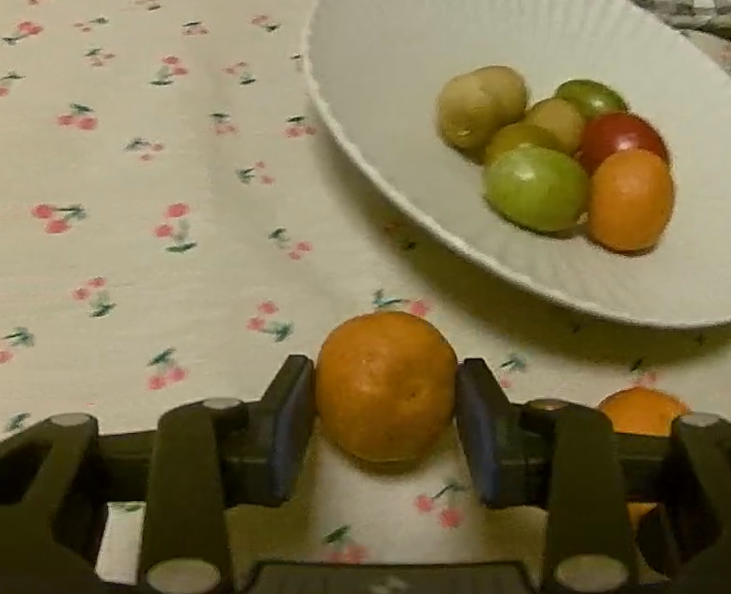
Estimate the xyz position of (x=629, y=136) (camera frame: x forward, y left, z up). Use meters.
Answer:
(0.249, -0.102, 0.060)

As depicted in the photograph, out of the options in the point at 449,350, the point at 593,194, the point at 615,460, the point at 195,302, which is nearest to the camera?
the point at 615,460

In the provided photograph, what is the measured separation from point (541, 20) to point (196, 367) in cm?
23.0

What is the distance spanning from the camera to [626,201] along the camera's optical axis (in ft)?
0.72

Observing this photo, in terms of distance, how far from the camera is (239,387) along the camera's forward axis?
191 millimetres

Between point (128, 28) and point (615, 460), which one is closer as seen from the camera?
point (615, 460)

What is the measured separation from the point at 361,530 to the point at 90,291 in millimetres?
104

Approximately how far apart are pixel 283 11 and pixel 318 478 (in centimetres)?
21.6

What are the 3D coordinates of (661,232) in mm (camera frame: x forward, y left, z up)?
(229, -104, 21)

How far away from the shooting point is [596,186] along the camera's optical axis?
22.7 cm

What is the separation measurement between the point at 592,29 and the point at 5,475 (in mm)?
313

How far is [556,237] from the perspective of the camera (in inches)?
9.20

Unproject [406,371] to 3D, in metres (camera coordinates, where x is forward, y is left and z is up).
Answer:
(0.149, -0.009, -0.016)

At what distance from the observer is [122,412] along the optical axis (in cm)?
18.0

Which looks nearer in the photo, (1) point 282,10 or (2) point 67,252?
(2) point 67,252

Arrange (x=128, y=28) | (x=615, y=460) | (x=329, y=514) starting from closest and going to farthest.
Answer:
(x=615, y=460)
(x=329, y=514)
(x=128, y=28)

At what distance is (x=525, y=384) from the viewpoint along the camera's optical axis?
0.21m

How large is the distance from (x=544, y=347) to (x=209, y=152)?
0.435ft

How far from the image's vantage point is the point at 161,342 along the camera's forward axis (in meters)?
0.19

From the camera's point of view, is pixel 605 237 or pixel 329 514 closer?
pixel 329 514

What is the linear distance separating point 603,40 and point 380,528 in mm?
251

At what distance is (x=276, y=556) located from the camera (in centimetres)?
16.6

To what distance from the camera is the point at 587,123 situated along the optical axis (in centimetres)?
25.9
